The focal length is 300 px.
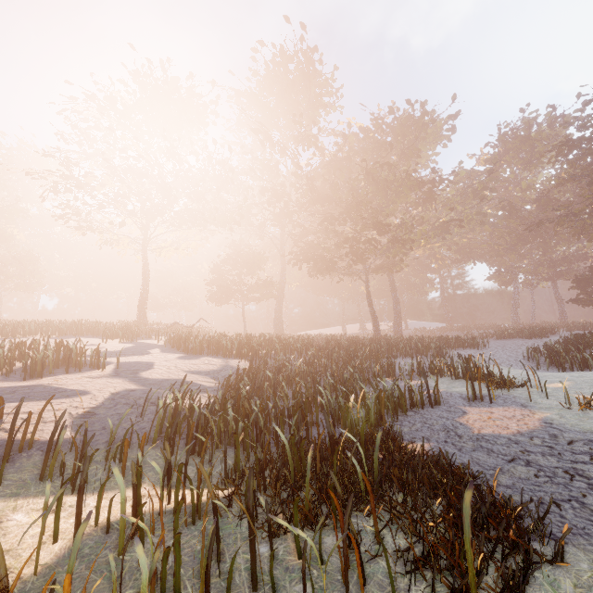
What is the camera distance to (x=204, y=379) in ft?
44.3

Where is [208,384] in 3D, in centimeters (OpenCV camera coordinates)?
(-380, 384, 1288)

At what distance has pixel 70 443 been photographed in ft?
20.5

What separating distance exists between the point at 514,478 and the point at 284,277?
134 ft

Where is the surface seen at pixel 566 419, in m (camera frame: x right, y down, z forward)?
(6.45, 2.93, 7.09)

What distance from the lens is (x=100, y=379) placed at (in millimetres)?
11109

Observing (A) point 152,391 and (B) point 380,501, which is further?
(A) point 152,391

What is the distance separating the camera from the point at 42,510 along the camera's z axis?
443 cm

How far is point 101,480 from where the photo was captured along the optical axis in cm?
532

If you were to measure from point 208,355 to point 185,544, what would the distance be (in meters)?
15.0

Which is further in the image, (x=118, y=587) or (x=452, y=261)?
(x=452, y=261)

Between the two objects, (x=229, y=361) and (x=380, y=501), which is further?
(x=229, y=361)

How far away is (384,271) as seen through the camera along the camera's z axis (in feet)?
141

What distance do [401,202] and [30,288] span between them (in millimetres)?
59303

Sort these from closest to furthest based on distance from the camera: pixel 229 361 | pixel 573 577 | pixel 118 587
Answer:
pixel 573 577
pixel 118 587
pixel 229 361

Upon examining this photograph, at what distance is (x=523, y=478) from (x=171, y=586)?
5.20 meters

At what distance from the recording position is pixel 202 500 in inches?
195

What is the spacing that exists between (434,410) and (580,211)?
3646 centimetres

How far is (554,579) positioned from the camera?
113 inches

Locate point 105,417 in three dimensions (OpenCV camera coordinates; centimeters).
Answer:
(-501, 317, 777)

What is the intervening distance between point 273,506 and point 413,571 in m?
2.07

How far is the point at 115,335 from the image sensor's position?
77.3 feet

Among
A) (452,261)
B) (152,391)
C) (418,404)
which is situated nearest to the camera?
(418,404)
